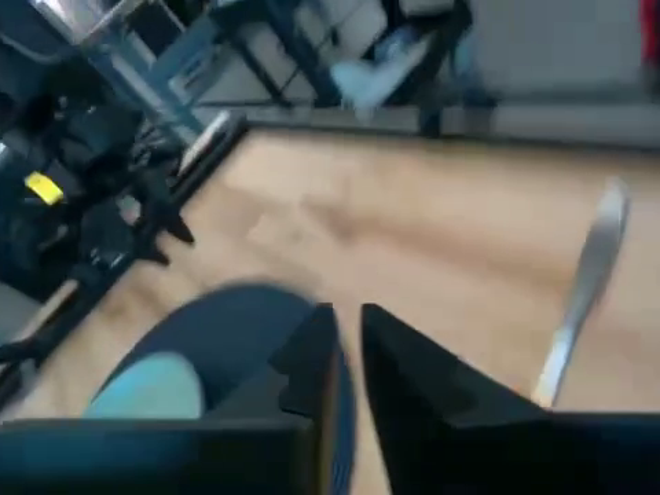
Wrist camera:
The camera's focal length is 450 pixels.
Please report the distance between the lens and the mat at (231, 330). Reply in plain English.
The mat at (231, 330) has a depth from the camera of 18.3 inches.
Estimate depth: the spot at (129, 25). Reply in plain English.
Seen from the camera, the spot at (129, 25) lies at a depth of 109.5 inches.
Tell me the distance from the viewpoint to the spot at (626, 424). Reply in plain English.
The spot at (626, 424) sits 1.5 inches from the camera.
